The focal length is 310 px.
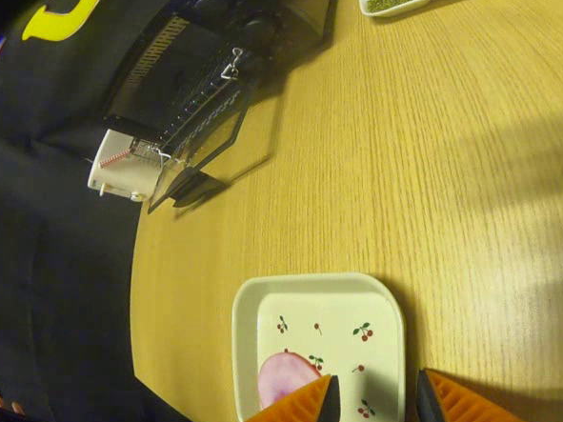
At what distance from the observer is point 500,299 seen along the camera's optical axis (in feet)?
0.349

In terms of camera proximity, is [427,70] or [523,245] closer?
[523,245]

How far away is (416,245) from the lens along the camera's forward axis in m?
0.151

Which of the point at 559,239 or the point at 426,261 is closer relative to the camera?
the point at 559,239

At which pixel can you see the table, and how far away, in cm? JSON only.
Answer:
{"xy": [521, 189], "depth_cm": 11.4}

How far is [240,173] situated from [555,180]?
11.53 inches

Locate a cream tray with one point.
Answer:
(321,370)

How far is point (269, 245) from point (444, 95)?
0.185 meters

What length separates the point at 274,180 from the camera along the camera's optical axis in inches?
10.93

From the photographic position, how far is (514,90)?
129mm

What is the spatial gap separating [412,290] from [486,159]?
9.0 centimetres

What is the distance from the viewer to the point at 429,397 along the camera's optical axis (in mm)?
94

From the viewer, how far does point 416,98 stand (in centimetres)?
18.3

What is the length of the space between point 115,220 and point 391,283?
990 mm

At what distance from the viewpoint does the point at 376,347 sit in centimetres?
14.9

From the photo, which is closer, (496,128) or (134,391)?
(496,128)

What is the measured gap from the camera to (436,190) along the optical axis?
0.152 meters

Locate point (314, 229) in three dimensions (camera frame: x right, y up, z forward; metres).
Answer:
(0.024, -0.015, 0.217)

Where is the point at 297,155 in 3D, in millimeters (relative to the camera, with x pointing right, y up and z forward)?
(12, 54, 263)
